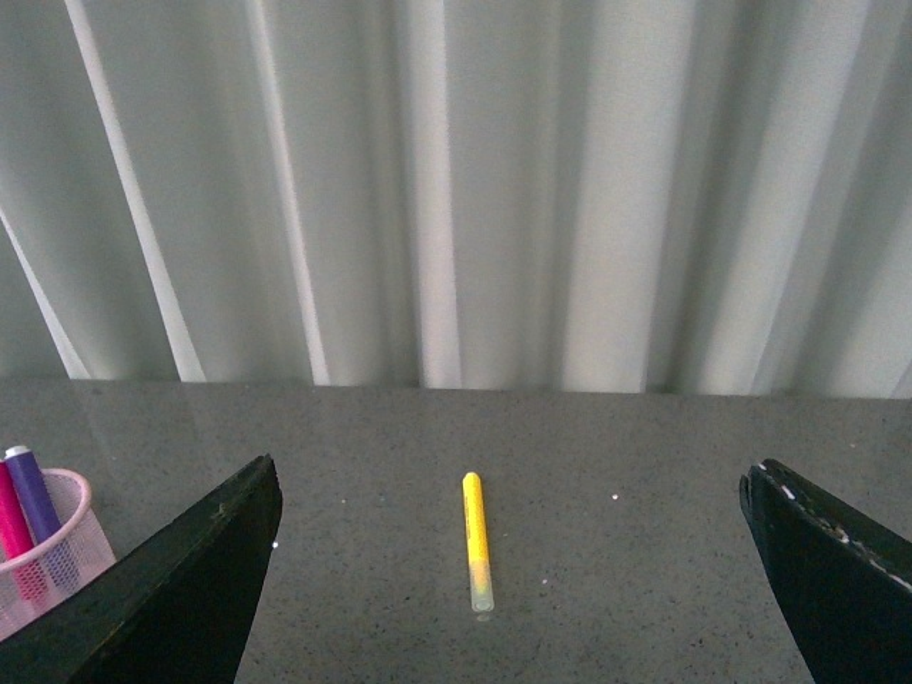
The fingertips would draw even with the cup after a forward move of 15 centimetres.
To center on the cup, the arm must translate left.
The forward offset of the yellow marker from the gripper's fingertips along the approach axis is 23 centimetres.
